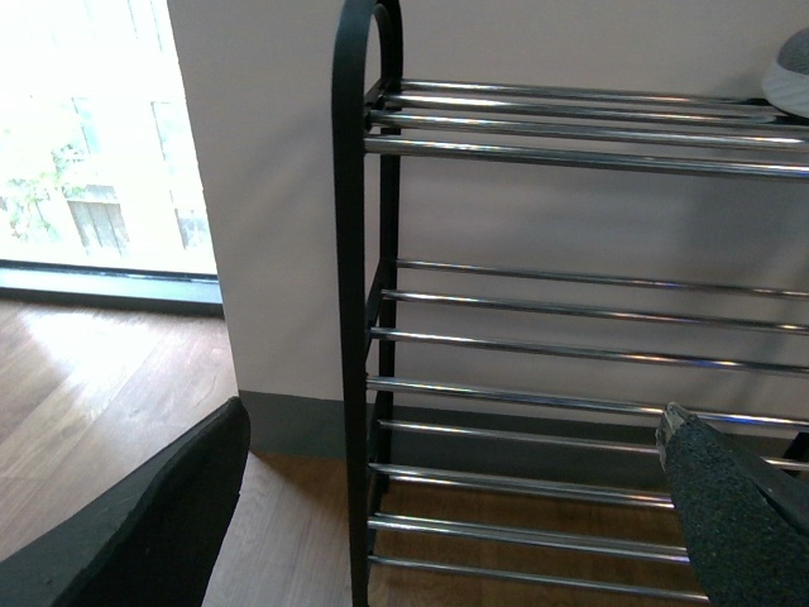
[request] Where do I need to move, side to side and up and down, to be pointing at the grey knit sneaker?
[reply] 24.1 centimetres right and 3.5 centimetres up to line up with the grey knit sneaker.
[request] How far must I push the gripper forward so the fingertips line up with the grey knit sneaker?
[reply] 27.8 centimetres or so.
